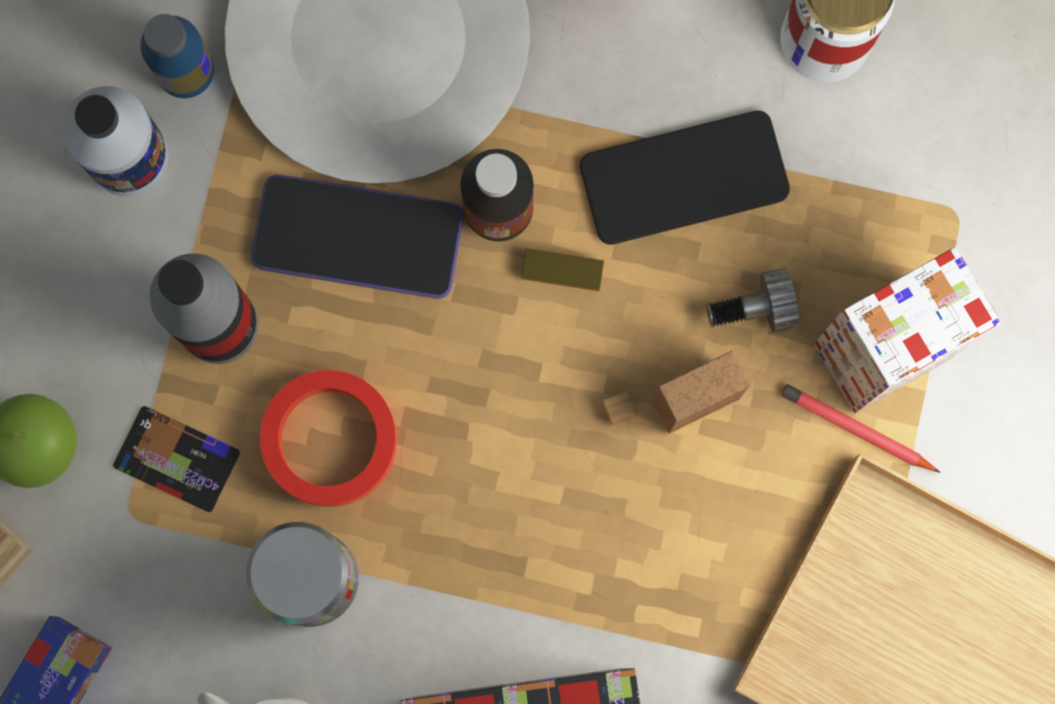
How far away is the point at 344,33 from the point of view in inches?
68.73

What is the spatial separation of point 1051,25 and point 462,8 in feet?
1.549

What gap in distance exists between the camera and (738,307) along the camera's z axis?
168.7 centimetres

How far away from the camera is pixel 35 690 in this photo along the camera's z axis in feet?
5.374

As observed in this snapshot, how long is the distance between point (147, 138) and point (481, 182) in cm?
25.8

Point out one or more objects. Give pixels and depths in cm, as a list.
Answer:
- bolt (761, 304): 168.4 cm
- bottle (115, 141): 162.5 cm

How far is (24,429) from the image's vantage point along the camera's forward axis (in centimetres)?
163.8

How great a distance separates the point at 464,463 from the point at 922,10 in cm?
51.7

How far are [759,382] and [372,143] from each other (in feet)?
1.175

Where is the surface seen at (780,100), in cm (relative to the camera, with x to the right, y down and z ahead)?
(20.2, -20.1, 174.2)

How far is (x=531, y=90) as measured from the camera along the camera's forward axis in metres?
1.744

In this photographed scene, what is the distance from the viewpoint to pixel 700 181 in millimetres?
1724

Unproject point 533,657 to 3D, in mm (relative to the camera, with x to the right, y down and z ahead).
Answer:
(5, 235, 1679)

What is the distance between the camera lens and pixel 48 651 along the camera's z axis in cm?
164.2

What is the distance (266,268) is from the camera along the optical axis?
1.714m
